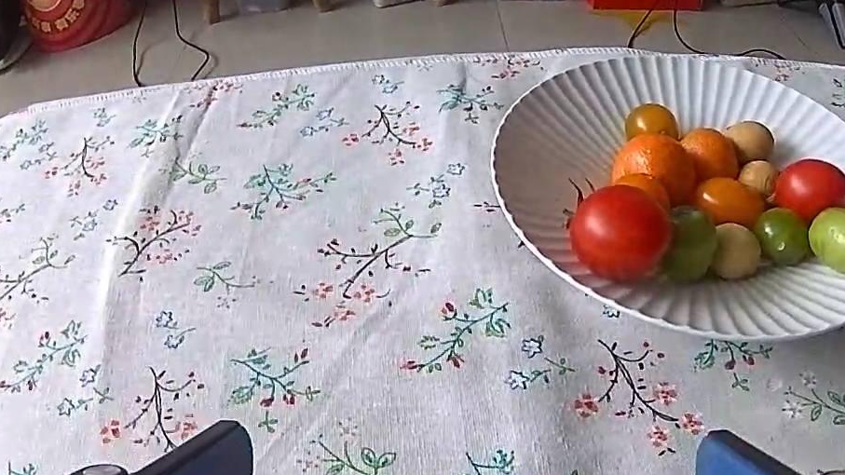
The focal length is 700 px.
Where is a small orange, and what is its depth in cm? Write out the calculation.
Position in the image: (659, 157)
Opposite edges: (618, 151), (696, 179)
Span in the image = sqrt((696 - 618)**2 + (179 - 151)**2) = 83 px
Actual span ~ 4.1 cm
Distance = focal length * actual span / span in the image = 700 * 4.1 / 83 = 34.6 cm
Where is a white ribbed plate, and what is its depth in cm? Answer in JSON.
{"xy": [560, 137], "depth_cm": 35.9}
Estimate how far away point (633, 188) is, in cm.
27.3
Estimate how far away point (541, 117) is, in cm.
36.0
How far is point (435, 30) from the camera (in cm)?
118.5
